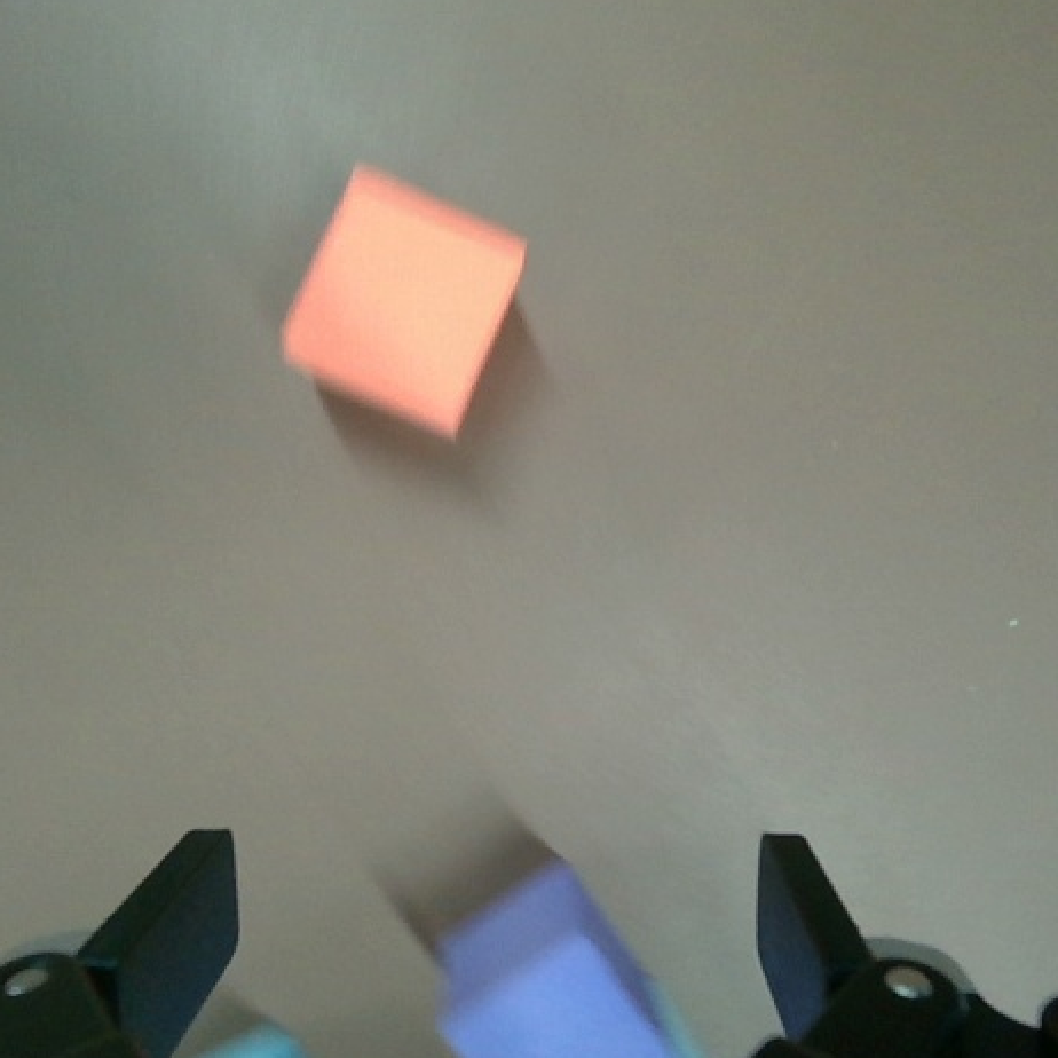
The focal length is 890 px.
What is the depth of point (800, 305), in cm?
35.6
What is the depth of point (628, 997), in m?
0.311
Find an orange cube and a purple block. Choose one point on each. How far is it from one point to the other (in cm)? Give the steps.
Orange cube: at (411, 285), depth ≈ 27.9 cm
Purple block: at (548, 997), depth ≈ 30.4 cm
Gap in the image plane ≈ 24.2 cm
Depth gap = 30.4 - 27.9 = 2.5 cm
Straight-line distance = sqrt(gap in the image plane^2 + depth gap^2) = sqrt(24.2^2 + 2.5^2) = 24.3 cm
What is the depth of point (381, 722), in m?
0.350
